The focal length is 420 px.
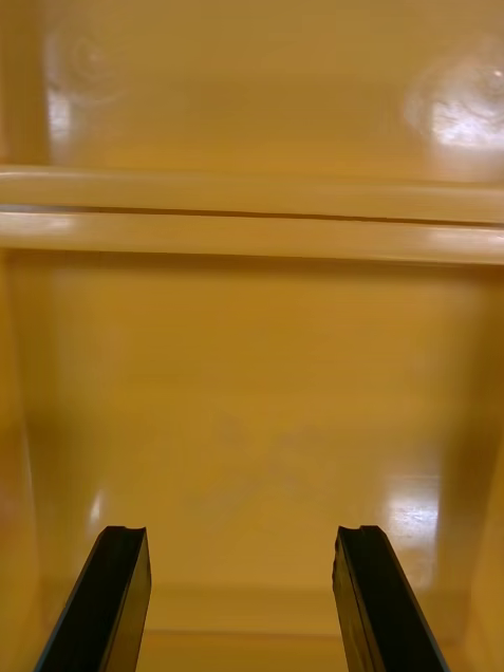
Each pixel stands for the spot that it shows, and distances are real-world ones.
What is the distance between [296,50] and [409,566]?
325mm

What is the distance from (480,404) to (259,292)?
0.506 ft

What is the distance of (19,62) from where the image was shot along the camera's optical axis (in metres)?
0.207

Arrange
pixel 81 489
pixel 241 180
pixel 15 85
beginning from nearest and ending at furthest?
pixel 241 180 < pixel 15 85 < pixel 81 489

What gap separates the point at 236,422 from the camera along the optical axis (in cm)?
25.8

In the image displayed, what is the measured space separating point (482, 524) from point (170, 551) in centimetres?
21.0

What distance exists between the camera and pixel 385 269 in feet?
0.783

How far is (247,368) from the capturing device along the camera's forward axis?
25.0 cm

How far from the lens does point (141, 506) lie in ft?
0.886

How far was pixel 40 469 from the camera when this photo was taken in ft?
0.859

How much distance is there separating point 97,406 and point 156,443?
4.3 cm

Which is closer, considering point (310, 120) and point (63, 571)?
point (310, 120)

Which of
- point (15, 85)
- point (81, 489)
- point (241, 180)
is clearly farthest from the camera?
point (81, 489)

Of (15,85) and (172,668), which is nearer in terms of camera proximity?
(15,85)

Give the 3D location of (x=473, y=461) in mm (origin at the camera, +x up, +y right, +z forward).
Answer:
(-80, 142, 269)

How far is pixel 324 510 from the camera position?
274 millimetres

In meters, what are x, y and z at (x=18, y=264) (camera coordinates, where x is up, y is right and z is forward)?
(0.040, -0.132, 0.231)

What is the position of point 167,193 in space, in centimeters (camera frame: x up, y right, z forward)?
(5.6, -3.4, 16.5)

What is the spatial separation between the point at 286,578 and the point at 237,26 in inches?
13.13

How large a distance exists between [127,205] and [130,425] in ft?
0.470

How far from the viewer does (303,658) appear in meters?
0.288

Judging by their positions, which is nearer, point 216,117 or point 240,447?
point 216,117

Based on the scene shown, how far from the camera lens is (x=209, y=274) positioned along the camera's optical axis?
0.775 ft
